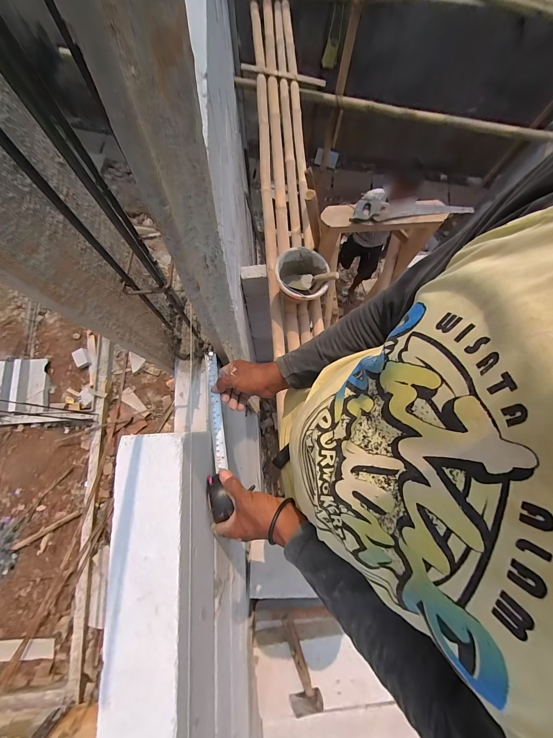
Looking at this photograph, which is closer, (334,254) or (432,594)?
(432,594)

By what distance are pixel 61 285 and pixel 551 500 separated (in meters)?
0.390

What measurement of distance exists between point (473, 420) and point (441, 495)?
5.0 centimetres

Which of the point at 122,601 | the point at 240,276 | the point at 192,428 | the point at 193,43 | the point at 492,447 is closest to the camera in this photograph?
the point at 492,447

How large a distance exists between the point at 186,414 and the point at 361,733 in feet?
4.221

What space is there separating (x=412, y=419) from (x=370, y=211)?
1.257 meters

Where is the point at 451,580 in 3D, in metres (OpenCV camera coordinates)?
(0.092, 0.111, 0.143)

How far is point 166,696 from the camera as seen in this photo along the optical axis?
260mm

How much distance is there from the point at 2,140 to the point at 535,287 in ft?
1.064

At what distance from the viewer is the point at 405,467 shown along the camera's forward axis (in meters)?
0.200

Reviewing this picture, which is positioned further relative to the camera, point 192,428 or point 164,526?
point 192,428

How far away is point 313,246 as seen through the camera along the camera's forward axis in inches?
60.89

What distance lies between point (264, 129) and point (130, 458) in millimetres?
2156

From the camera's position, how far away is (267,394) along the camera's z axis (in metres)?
0.488

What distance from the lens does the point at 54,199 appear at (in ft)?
0.709

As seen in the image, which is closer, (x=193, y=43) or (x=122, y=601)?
(x=122, y=601)

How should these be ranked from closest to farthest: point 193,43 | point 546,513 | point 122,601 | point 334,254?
point 546,513 → point 122,601 → point 193,43 → point 334,254

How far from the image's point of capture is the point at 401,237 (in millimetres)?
1444

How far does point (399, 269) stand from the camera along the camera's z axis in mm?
1625

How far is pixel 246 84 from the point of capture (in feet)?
6.440

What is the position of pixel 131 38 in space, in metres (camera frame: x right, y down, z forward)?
(-0.073, -0.166, 0.136)

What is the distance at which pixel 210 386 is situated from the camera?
515 millimetres

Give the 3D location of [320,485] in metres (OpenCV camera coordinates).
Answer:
(0.043, 0.115, 0.269)
